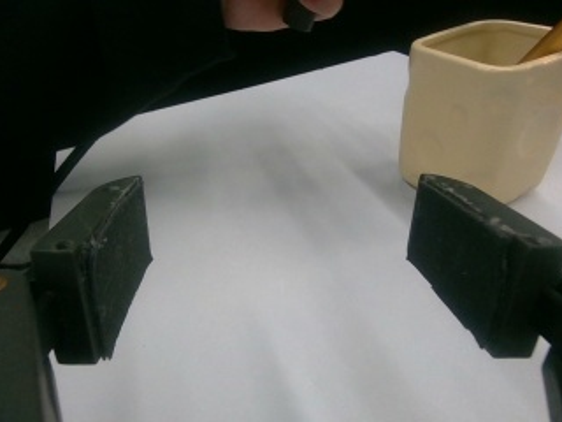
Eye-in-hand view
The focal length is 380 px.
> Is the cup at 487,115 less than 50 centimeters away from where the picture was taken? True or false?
true
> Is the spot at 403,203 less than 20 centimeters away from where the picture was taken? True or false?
false
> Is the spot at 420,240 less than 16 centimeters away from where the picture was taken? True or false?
true
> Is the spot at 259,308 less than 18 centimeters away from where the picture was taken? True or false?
false
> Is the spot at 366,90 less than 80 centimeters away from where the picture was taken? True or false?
true
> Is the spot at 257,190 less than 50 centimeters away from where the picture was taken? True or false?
true
